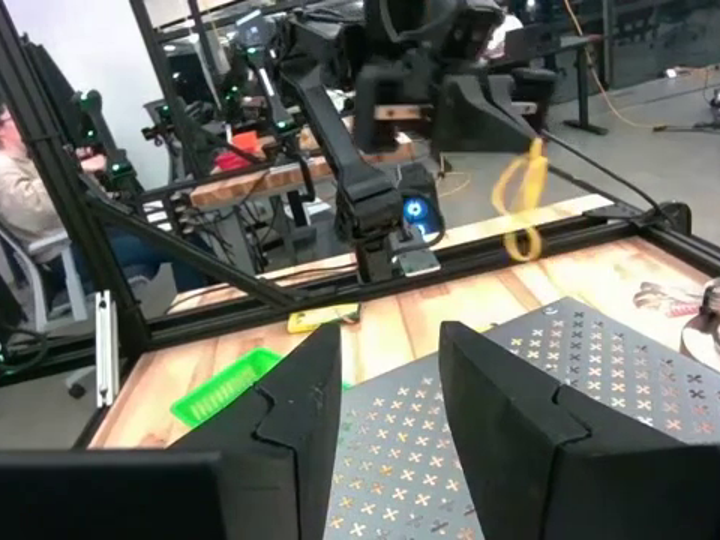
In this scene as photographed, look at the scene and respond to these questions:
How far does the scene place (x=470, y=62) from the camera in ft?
1.255

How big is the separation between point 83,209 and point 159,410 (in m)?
0.272

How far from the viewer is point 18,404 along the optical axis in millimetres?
667

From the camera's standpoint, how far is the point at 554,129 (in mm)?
4324

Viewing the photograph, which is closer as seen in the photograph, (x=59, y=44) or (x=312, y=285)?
(x=312, y=285)

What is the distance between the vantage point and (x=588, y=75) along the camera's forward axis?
14.689ft

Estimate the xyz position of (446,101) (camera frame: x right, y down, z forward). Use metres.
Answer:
(0.064, -0.125, 0.364)

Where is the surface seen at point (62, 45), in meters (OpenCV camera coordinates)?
(-2.071, -1.560, 3.337)

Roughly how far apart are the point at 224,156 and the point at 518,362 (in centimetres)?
203.7

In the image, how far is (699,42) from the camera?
437.8cm

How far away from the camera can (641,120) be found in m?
3.895

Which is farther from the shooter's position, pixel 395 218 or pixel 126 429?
pixel 395 218

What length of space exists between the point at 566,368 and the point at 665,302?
0.857 feet

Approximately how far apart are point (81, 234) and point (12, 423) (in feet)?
0.863

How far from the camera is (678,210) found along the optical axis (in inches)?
26.03

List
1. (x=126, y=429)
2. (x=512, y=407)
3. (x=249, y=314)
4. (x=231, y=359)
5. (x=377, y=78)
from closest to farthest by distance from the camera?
(x=512, y=407), (x=377, y=78), (x=126, y=429), (x=231, y=359), (x=249, y=314)

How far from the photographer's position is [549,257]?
68.4cm

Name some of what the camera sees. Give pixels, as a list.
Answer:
- person (12, 186)
- thin yellow rubber band (524, 197)
